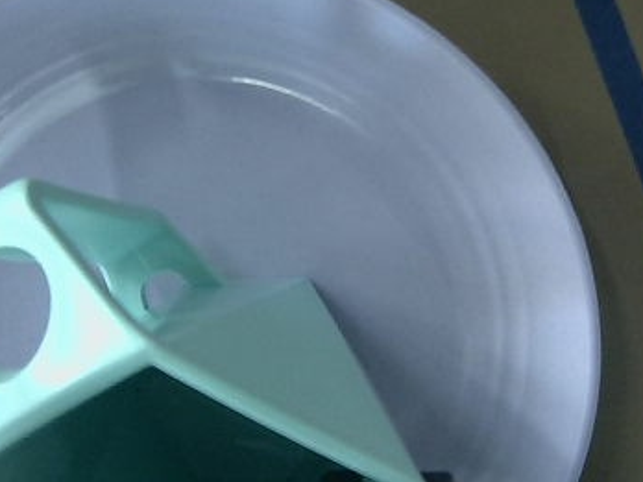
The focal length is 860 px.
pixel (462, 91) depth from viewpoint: 202 mm
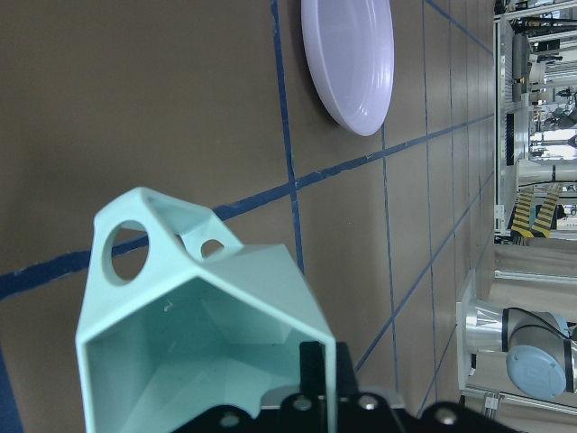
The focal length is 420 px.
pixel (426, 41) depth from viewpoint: 746 mm
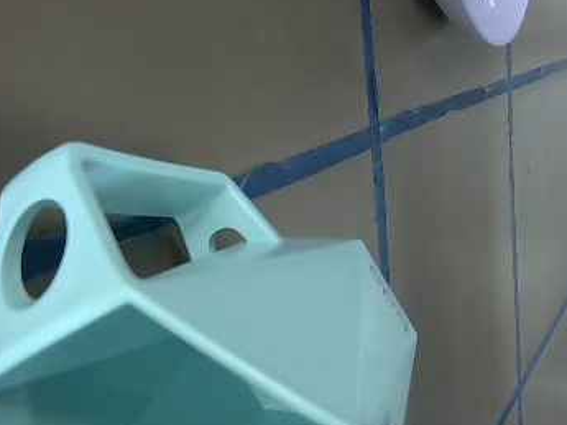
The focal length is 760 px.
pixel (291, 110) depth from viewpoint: 277 mm
